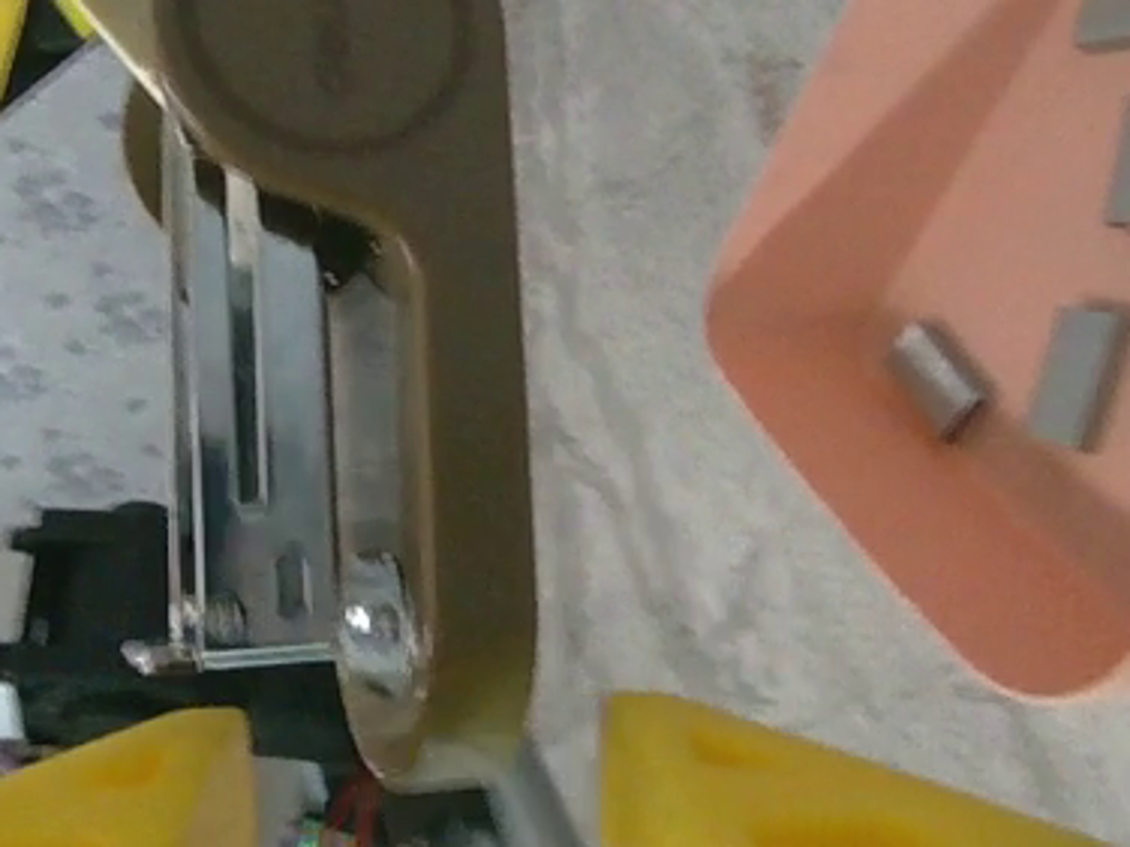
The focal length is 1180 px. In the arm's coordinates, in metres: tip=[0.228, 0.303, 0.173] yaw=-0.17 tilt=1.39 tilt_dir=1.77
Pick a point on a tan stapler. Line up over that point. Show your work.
Tan stapler: at (389, 193)
Where the gripper would land: (426, 757)
Offset right in the image ≈ 0.035 m, ignoring height (the point only appears left of the landing spot because of the viewpoint)
Offset up in the image ≈ 0.023 m
Image right, in the arm's axes = (cos(yaw), sin(yaw)) = (cos(-0.17), sin(-0.17)) = (0.986, -0.169)
Image up, in the arm's axes = (-sin(yaw), cos(yaw)) = (0.169, 0.986)
Move = offset right × image right + offset up × image up = 0.035 × (0.986, -0.169) + 0.023 × (0.169, 0.986) = (0.038, 0.017) m
New position = tip + move = (0.228, 0.303) + (0.038, 0.017) = (0.266, 0.320) m
Distance to move = √(0.038² + 0.017²) = 0.042 m
Lined up before the move (within 0.02 m)? 0.042 ≥ 0.02, so no
